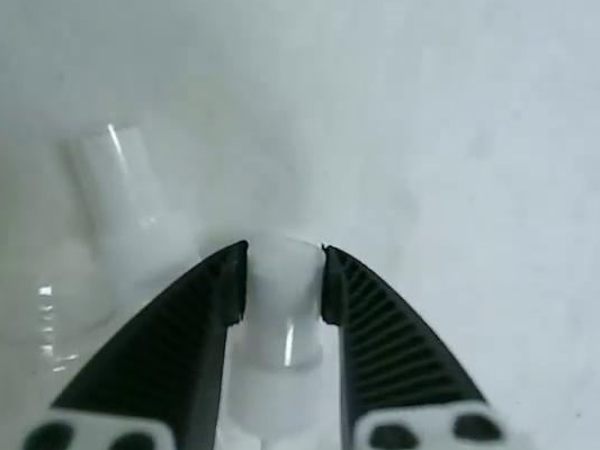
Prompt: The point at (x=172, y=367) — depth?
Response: 9.3 cm

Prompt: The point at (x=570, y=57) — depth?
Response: 12.0 cm

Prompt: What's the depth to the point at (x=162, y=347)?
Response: 9.8 cm

